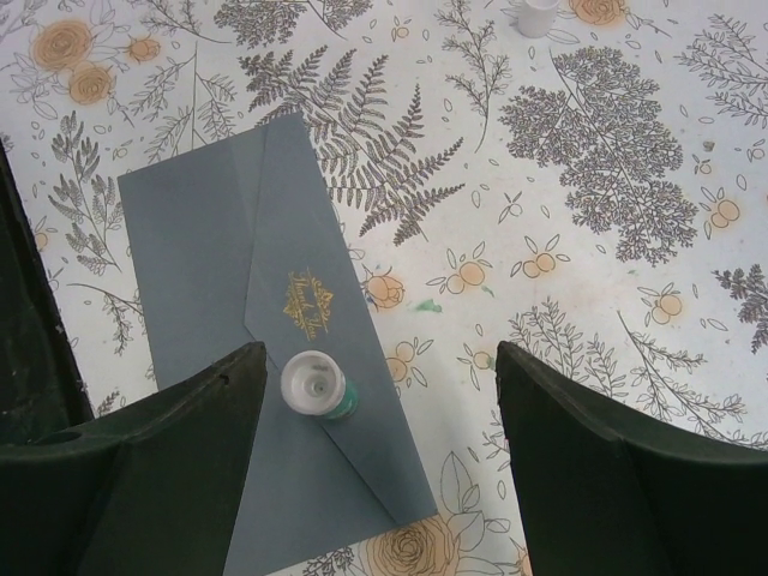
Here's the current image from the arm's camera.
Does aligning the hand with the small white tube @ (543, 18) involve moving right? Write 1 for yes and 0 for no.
1
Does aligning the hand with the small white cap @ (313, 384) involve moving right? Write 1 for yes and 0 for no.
0
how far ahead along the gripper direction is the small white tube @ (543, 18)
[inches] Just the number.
8.1
